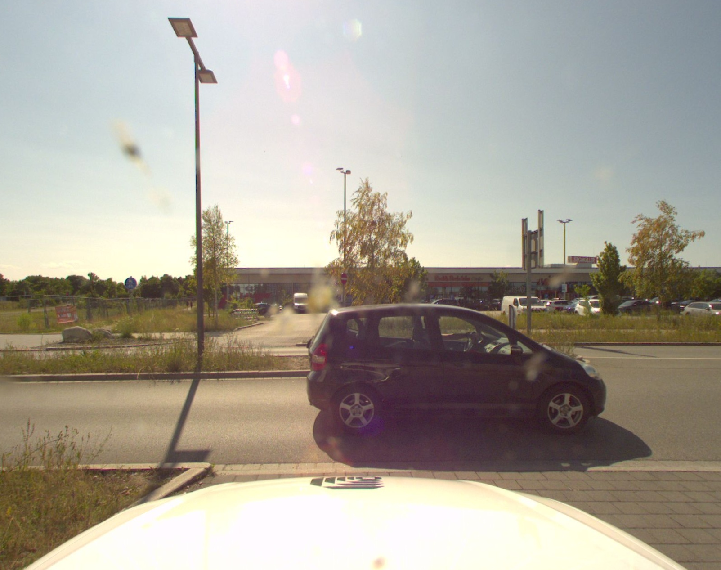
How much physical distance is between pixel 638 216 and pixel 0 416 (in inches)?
1125

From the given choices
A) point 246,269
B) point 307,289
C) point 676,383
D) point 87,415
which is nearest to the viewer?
point 87,415

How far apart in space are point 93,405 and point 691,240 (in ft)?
87.2

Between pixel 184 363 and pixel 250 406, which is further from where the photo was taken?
pixel 184 363

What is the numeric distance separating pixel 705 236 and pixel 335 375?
79.0ft

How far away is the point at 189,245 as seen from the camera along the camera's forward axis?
2389 centimetres

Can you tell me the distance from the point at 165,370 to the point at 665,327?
18.5 m

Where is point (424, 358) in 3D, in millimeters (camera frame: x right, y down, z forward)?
(745, 866, 5164)

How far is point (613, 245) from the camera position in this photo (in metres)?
28.9

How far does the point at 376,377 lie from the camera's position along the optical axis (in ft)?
16.7

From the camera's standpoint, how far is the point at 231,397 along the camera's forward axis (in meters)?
6.87

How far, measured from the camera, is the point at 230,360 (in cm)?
915

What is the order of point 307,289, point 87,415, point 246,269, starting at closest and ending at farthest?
point 87,415 → point 246,269 → point 307,289

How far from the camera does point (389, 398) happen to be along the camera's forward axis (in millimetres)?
5104

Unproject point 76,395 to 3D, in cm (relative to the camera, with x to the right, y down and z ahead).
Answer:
(-481, 183, 705)

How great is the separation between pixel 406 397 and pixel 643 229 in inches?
970

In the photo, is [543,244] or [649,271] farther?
[649,271]

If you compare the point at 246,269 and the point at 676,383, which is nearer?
the point at 676,383

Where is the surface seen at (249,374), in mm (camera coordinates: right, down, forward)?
(-2244, 1780, 8585)

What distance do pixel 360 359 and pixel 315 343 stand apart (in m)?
0.57

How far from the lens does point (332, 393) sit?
17.2ft

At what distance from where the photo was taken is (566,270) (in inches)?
2739

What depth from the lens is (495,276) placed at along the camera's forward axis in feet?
220
